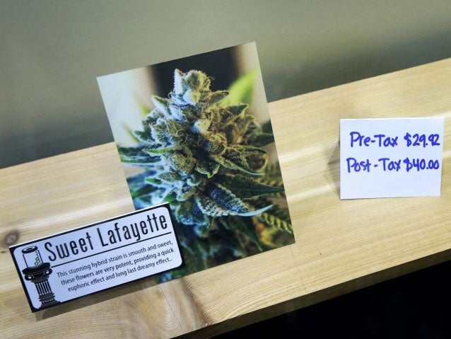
Give the depth of the white label sign near (97, 256) relative to the camera. In centimetres, please.
Answer: about 44.3 cm
distance from camera to the white handwritten price card near (391, 157)? In centimetres, please.
Answer: about 48.2 cm
The spot at (377, 158) is how far from the camera? In centimetres, please.
Answer: about 48.2 cm
Give the depth of the spot at (324, 48) relative to the camera. In centimetres, please.
Answer: about 53.3 cm
Tell me how far into the scene the spot at (259, 274) sits, measured from the camera. In centimetres, please.
Answer: about 46.8 cm
Determine the distance from the spot at (377, 158) to the white handwritten price card near (391, 157). In centimetres, please.
Answer: about 1.0 cm
distance the spot at (93, 15) and the white label sign near (97, 256)
In centimetres, please.
Answer: about 17.0 cm
